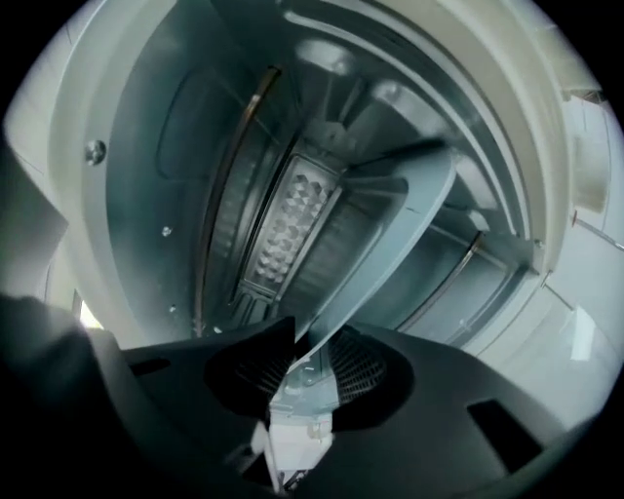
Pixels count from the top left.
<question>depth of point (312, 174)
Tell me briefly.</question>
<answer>Maybe 10.6 in.</answer>
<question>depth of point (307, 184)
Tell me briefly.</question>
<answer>Maybe 10.8 in.</answer>
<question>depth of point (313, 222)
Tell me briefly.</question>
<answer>Maybe 11.9 in.</answer>
